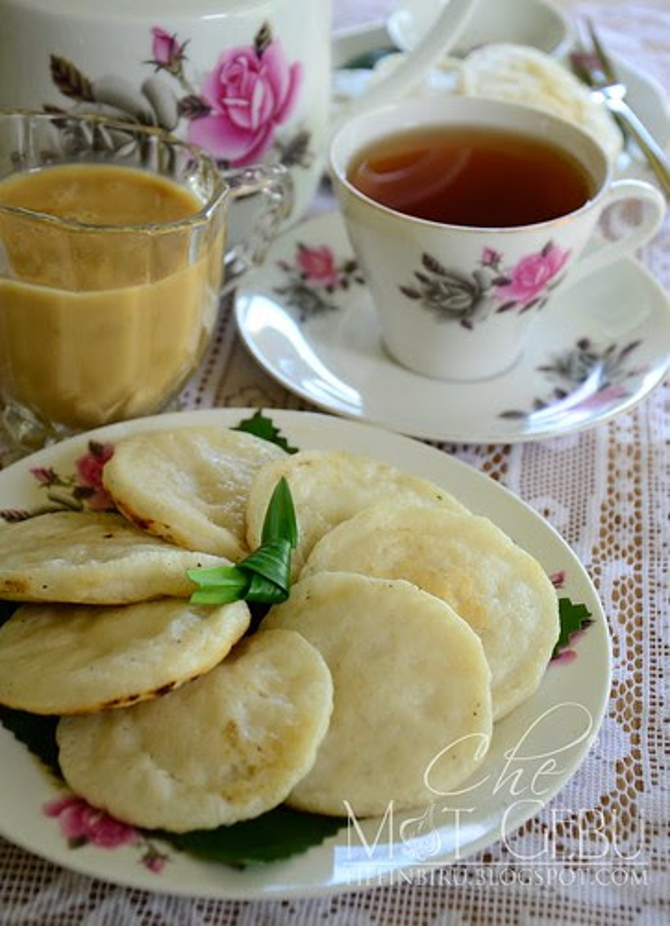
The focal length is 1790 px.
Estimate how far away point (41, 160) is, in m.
0.60
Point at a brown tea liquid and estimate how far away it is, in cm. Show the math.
Location: (471, 176)
Edge pixels: (348, 169), (593, 186)
Size in the image = sqrt((593 - 348)**2 + (186 - 169)**2) = 246 px
True size ~ 8.6 cm
Distance from the camera = focal length * true size / size in the image = 1790 * 8.6 / 246 = 62.6 cm
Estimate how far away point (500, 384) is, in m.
0.62
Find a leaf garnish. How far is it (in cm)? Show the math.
Location: (258, 838)
Edge pixels: (156, 834), (345, 823)
Size in the image = sqrt((345 - 156)**2 + (834 - 823)**2) = 189 px
True size ~ 4.7 cm
Distance from the camera = focal length * true size / size in the image = 1790 * 4.7 / 189 = 44.5 cm
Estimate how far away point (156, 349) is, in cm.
57.7
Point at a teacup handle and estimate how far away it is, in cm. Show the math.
Location: (263, 215)
Edge pixels: (228, 291), (271, 165)
Size in the image = sqrt((271 - 228)**2 + (291 - 165)**2) = 133 px
True size ~ 4.6 cm
Distance from the camera = focal length * true size / size in the image = 1790 * 4.6 / 133 = 61.9 cm
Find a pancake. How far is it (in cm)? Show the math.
Location: (206, 741)
Edge pixels: (78, 793), (332, 689)
Size in the image = sqrt((332 - 78)**2 + (793 - 689)**2) = 274 px
True size ~ 7.0 cm
Distance from the camera = focal length * true size / size in the image = 1790 * 7.0 / 274 = 45.7 cm
